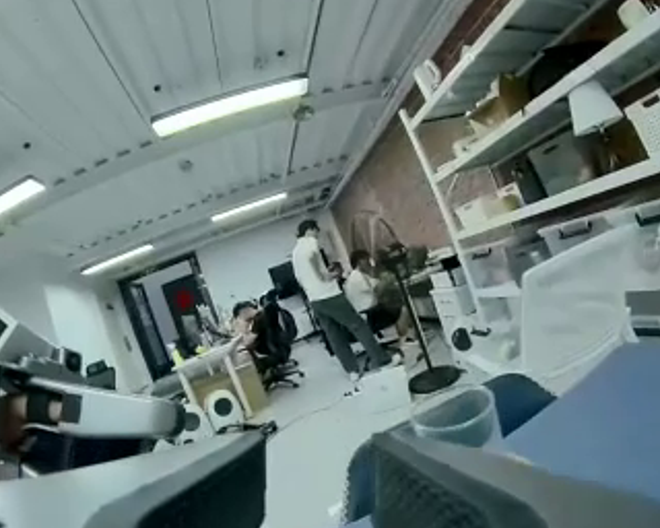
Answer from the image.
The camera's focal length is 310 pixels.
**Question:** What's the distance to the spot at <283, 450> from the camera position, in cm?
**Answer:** That's 194.8cm.

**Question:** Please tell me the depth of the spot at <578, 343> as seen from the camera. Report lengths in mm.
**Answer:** 782mm.

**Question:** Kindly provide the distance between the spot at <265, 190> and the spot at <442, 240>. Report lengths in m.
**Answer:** 2.688m or so.

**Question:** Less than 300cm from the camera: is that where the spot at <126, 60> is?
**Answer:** Yes.

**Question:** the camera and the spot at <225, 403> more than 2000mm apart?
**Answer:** Yes.

